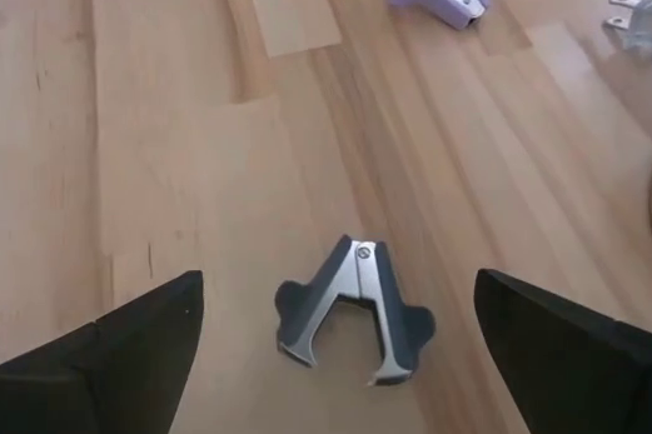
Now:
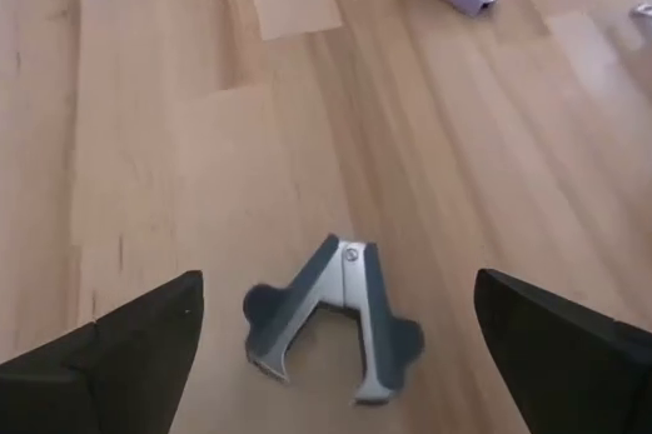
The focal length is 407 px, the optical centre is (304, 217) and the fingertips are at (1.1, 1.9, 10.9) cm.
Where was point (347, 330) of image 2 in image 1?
[365, 319]
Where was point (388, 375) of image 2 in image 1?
[404, 357]
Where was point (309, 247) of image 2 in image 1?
[325, 247]
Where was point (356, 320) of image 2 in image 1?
[371, 310]
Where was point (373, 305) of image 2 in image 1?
[386, 296]
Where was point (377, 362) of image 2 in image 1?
[393, 345]
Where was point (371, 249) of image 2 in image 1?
[381, 247]
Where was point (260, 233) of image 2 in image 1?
[279, 235]
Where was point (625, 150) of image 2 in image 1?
[603, 151]
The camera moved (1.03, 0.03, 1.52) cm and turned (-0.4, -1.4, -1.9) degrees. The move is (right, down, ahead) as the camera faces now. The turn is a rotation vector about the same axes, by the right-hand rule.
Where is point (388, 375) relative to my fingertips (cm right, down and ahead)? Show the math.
Match in image 1: (404, 357)
Lens distortion: small
With the camera's turn undone = (404, 357) rotated by (0.4, 1.4, 1.9) degrees = (410, 358)
Disparity in x = 410 - 388 = 22 px
Pixels from centre = 410 - 304 = 106 px
Depth = (focal length × move right - pixels from centre × move ahead) / disparity = (407 × 1.03 - 106 × 1.52) / 22 = (419.21 - 161.12) / 22 = 258.09 / 22 = 11.7 cm
Right of the camera = (x - centre x) × depth / focal length = (388 - 304) × 11.7 / 407 = 2.4 cm
Down from the camera = (y - centre y) × depth / focal length = (375 - 217) × 11.7 / 407 = 4.5 cm
Offset = (right, down, depth) - fingertips = (2.4, 4.5, 11.7) - (1.1, 1.9, 10.9) = (1.3, 2.6, 0.8) cm
Would closing now pinch that exact spot? no
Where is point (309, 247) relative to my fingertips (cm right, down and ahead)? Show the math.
Match in image 1: (325, 247)
Lens distortion: small
With the camera's turn undone = (325, 247) rotated by (0.4, 1.4, 1.9) degrees = (334, 245)
Disparity in x = 334 - 309 = 25 px
Pixels from centre = 334 - 304 = 30 px
Depth = (focal length × move right - pixels from centre × move ahead) / disparity = (407 × 1.03 - 30 × 1.52) / 25 = (419.21 - 45.6) / 25 = 373.61 / 25 = 14.9 cm
Right of the camera = (x - centre x) × depth / focal length = (309 - 304) × 14.9 / 407 = 0.2 cm
Down from the camera = (y - centre y) × depth / focal length = (247 - 217) × 14.9 / 407 = 1.1 cm
Offset = (right, down, depth) - fingertips = (0.2, 1.1, 14.9) - (1.1, 1.9, 10.9) = (-0.9, -0.8, 4.0) cm
Would closing now pinch that exact spot? no
